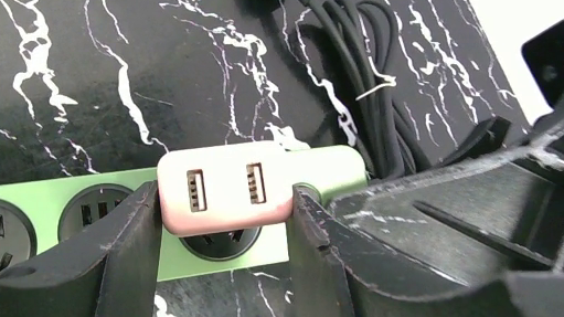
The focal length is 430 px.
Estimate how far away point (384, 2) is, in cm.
36.0
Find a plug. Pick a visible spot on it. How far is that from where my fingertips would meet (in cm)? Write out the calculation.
Where the fingertips would meet: at (226, 200), depth ~ 14.9 cm
Plug: at (222, 189), depth ~ 13.0 cm
Ahead = object depth - fingertip depth = 13.0 - 14.9 = -1.9 cm
Right of the fingertips ~ -0.1 cm
Down from the fingertips ~ -0.6 cm
Total distance = sqrt(ahead**2 + right**2 + down**2) = sqrt((-1.9)**2 + (-0.1)**2 + (-0.6)**2) = 2.0 cm
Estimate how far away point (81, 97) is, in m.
0.243
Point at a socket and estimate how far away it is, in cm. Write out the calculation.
Position in the image: (94, 201)
Edge pixels: (58, 225), (119, 186)
Apparent span = sqrt((119 - 58)**2 + (225 - 186)**2) = 72 px
True span ~ 2.7 cm
Distance = focal length * true span / apparent span = 430 * 2.7 / 72 = 16.1 cm
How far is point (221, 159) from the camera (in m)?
0.130
